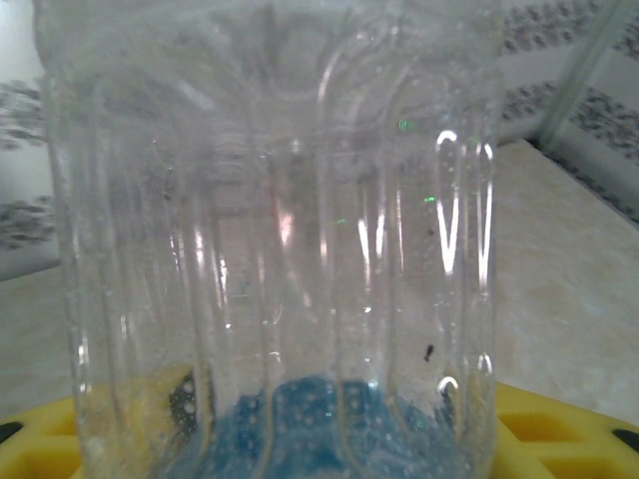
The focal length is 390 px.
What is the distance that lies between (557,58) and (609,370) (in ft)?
1.66

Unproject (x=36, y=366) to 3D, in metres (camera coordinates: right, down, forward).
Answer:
(-0.305, 0.137, 0.428)

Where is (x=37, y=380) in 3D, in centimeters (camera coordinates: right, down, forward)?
(-29.7, 14.9, 41.9)

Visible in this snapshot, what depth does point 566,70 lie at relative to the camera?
682 millimetres

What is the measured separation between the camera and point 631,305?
20.07 inches

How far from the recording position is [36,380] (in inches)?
16.48

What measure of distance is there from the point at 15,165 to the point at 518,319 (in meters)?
0.61

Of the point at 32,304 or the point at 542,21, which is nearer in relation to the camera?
the point at 32,304

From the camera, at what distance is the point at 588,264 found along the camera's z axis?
1.815 feet

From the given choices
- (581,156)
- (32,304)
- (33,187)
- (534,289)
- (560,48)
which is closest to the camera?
(33,187)

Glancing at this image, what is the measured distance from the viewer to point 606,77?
25.65 inches

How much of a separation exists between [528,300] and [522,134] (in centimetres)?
40.6

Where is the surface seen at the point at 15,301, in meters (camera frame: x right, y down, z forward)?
(-0.367, 0.073, 0.479)

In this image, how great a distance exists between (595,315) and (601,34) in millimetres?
459

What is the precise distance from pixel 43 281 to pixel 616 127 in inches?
35.83

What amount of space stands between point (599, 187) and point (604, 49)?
0.752ft

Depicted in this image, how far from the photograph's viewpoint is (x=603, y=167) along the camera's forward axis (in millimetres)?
697

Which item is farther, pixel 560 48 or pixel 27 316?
pixel 560 48

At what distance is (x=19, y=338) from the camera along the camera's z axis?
17.66 inches

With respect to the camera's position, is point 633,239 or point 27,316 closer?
point 27,316

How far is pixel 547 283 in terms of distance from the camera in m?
0.53

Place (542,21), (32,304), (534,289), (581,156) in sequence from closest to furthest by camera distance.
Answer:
(32,304)
(534,289)
(542,21)
(581,156)

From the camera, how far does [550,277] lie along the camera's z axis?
0.54 meters
